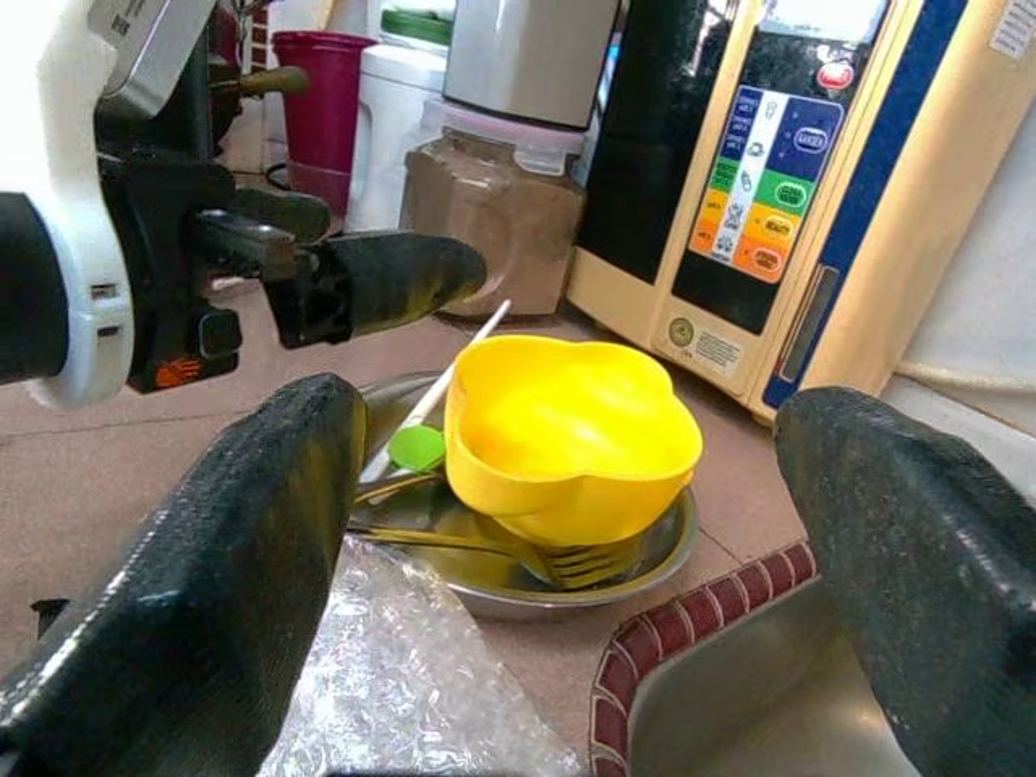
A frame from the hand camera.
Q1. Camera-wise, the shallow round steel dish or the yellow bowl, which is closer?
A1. shallow round steel dish

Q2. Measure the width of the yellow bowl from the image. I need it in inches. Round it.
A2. 4

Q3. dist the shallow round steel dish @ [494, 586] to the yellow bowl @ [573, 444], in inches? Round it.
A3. 4

